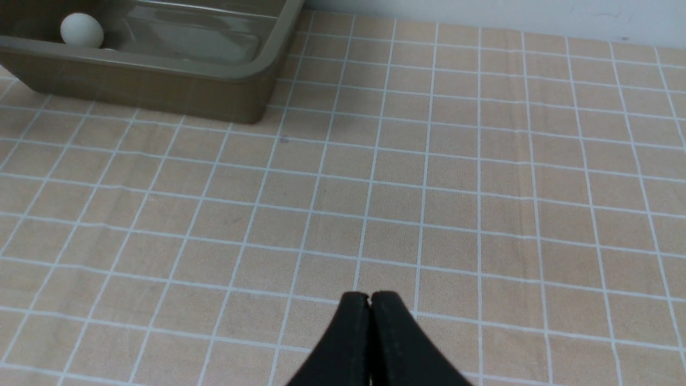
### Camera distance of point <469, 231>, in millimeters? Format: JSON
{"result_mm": 408}

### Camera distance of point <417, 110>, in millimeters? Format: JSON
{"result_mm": 488}

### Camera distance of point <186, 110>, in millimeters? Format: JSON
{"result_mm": 469}

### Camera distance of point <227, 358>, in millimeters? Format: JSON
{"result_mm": 347}

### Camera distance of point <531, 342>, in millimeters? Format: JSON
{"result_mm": 355}

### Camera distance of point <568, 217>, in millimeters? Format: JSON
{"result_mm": 417}

